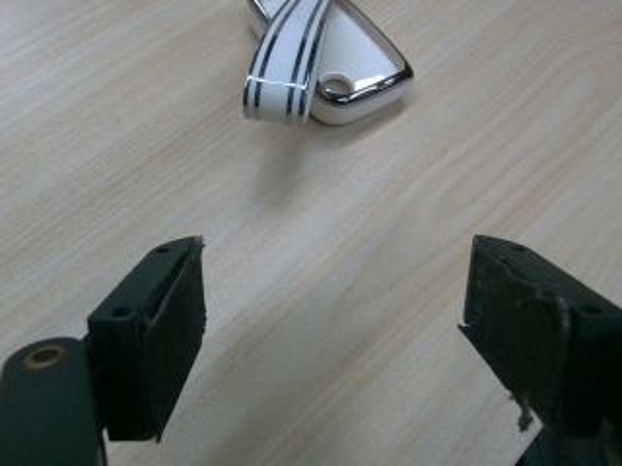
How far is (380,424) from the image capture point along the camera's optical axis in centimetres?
12.0

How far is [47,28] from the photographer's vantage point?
16.5cm

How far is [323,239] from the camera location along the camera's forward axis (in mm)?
140

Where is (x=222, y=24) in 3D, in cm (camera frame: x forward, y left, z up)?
(17.3, 3.7, 8.6)

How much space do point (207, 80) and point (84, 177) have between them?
5.8cm

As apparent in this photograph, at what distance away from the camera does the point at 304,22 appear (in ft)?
0.424

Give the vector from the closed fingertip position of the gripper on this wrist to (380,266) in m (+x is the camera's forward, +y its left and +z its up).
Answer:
(0.024, -0.015, -0.004)

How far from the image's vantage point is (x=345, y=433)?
11.8cm

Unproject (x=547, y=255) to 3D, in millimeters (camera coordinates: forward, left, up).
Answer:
(144, -80, -8)

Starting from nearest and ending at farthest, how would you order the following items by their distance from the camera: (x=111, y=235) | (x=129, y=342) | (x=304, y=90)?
(x=129, y=342) < (x=304, y=90) < (x=111, y=235)

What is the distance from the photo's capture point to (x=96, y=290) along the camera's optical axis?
0.420 feet

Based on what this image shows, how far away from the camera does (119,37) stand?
0.166 m

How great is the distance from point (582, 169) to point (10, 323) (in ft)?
0.657

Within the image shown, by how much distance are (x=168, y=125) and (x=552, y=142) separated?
145mm

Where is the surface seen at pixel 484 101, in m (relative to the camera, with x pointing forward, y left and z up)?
(0.168, -0.069, 0.052)

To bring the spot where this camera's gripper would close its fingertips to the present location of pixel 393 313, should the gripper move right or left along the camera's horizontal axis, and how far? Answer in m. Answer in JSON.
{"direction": "right", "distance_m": 0.018}

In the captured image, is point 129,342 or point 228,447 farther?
point 228,447

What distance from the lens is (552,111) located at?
0.169 metres

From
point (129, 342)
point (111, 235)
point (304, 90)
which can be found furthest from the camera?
point (111, 235)

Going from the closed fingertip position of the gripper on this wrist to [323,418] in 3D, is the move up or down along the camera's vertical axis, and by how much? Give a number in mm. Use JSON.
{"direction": "down", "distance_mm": 45}

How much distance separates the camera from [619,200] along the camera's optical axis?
0.508 ft

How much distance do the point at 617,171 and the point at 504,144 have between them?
0.142 feet

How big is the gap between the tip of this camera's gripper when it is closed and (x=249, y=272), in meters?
0.034

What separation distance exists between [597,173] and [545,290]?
115mm

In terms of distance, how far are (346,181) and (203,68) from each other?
0.073 metres

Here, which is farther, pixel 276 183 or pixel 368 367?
pixel 276 183

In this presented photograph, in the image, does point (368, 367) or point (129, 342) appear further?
point (368, 367)
